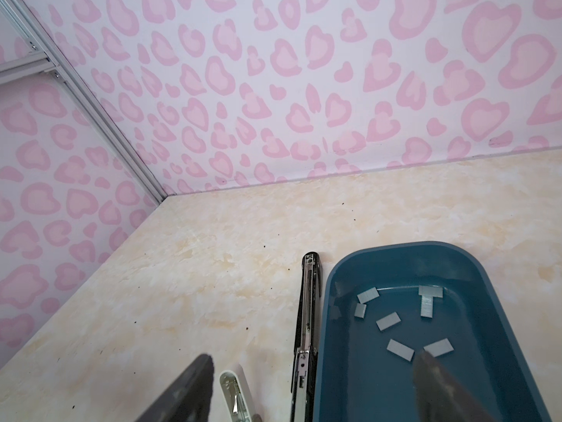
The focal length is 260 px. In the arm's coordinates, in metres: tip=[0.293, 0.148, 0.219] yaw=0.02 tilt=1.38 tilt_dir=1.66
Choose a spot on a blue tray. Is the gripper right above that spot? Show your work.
Blue tray: pixel (343, 387)
Spot straight below the gripper: below the image
Gap right in the image ≈ -0.030 m
Gap up in the image ≈ 0.067 m
Image right, in the arm's axes = (cos(yaw), sin(yaw)) = (cos(0.02), sin(0.02)) = (1.000, 0.020)
Image up, in the arm's axes = (-sin(yaw), cos(yaw)) = (-0.020, 1.000)
Move = gap right × image right + gap up × image up = -0.030 × (1.000, 0.020) + 0.067 × (-0.020, 1.000) = (-0.031, 0.066) m
New position = tip + move = (0.293, 0.148) + (-0.031, 0.066) = (0.262, 0.214) m
Length of the move = √((-0.031)² + 0.066²) = 0.073 m
Lined up (within 0.02 m)? 0.073 ≥ 0.02, so no
